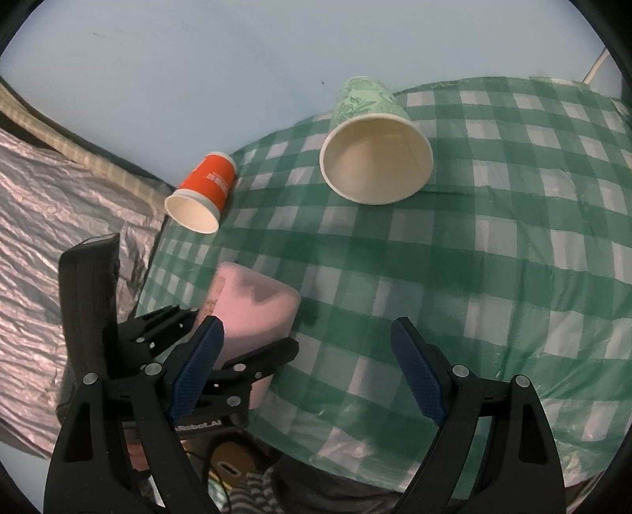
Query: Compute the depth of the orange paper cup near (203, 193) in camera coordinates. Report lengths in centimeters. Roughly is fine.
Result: 29 cm
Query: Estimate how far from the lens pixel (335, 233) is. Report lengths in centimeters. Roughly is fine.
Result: 22 cm
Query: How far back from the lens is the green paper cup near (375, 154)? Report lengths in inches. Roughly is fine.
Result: 8 in
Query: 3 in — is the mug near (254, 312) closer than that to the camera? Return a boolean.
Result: false
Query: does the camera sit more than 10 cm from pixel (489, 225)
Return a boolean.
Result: true
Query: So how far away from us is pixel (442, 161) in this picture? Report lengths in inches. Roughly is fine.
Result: 7 in
